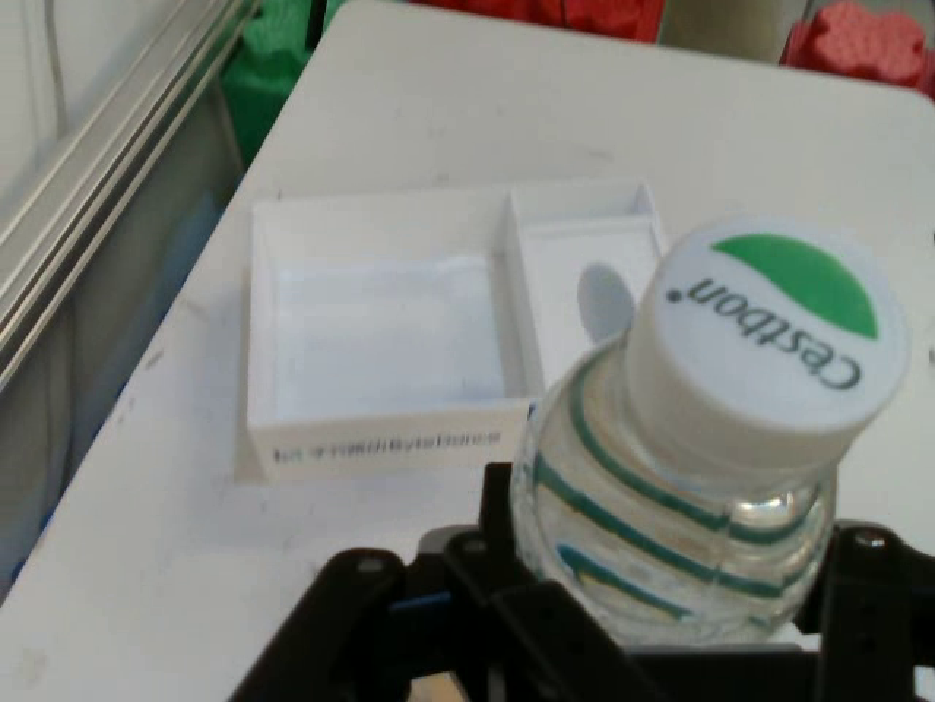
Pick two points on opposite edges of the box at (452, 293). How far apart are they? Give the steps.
True size ~ 21.0 cm
Edges: (445, 190), (464, 464)
Size in the image = sqrt((464 - 445)**2 + (464 - 190)**2) = 275 px
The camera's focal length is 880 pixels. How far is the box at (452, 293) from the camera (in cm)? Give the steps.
Distance = focal length * true size / size in the image = 880 * 21.0 / 275 = 67.2 cm
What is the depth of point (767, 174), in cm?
79.3
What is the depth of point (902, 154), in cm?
80.9
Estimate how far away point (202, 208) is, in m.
1.204
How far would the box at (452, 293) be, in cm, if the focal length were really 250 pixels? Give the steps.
Distance = focal length * true size / size in the image = 250 * 21.0 / 275 = 19.1 cm
